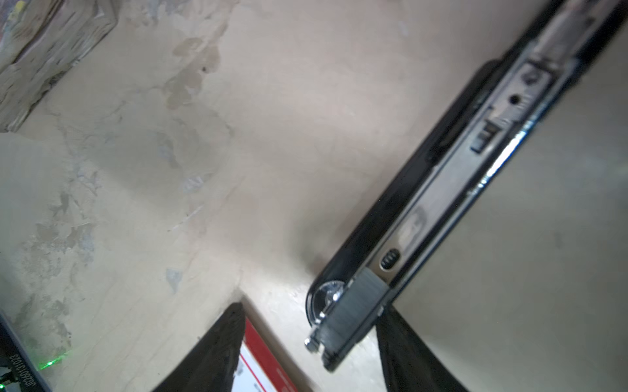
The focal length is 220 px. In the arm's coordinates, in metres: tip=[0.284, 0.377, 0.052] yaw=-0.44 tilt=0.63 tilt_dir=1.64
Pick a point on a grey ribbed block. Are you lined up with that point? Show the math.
Grey ribbed block: at (360, 305)
Where the gripper would land if lowered straight down: (320, 302)
Error right in the image ≈ 0.022 m
Error up in the image ≈ 0.008 m
Image right, in the arm's axes = (cos(yaw), sin(yaw)) = (cos(-0.44), sin(-0.44)) = (0.905, -0.426)
Image up, in the arm's axes = (-sin(yaw), cos(yaw)) = (0.426, 0.905)
Move = error right · image right + error up · image up = 0.022 · (0.905, -0.426) + 0.008 · (0.426, 0.905) = (0.023, -0.002) m
Target = tip + move = (0.284, 0.377) + (0.023, -0.002) = (0.307, 0.375) m
Length of the move = √(0.023² + (-0.002)²) = 0.023 m
Lined up (within 0.02 m)? 0.023 ≥ 0.02, so no
